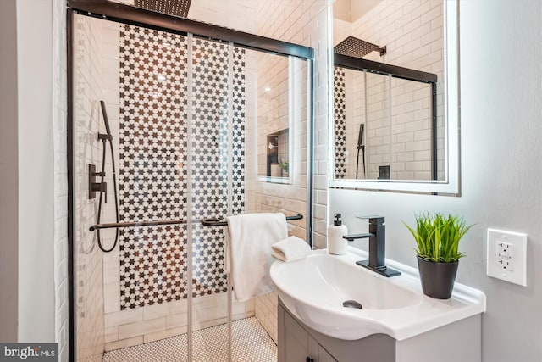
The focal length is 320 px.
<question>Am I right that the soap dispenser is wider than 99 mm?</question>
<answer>no</answer>
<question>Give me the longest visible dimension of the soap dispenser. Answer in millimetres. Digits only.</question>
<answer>149</answer>
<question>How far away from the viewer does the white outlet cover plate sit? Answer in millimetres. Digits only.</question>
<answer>747</answer>
